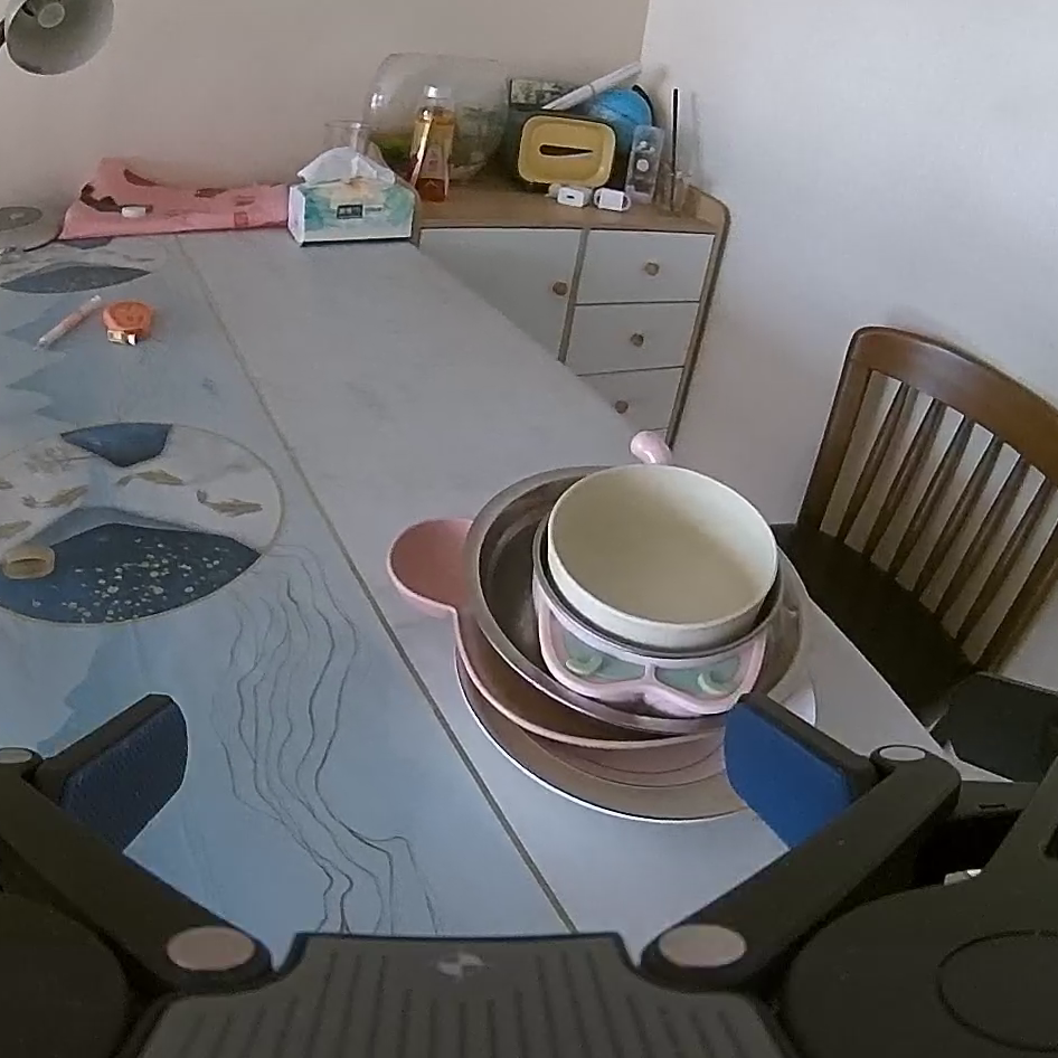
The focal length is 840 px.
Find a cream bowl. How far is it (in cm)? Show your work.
Position in the image: (662, 556)
Opposite edges: (551, 510), (764, 601)
Apparent size = √((764 − 551)² + (601 − 510)²) = 232 px
Real size ≈ 10.8 cm
Depth = focal length × real size / apparent size = 840 × 10.8 / 232 = 39.1 cm
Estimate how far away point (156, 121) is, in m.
1.210
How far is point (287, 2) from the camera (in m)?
1.185
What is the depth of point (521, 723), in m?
0.380
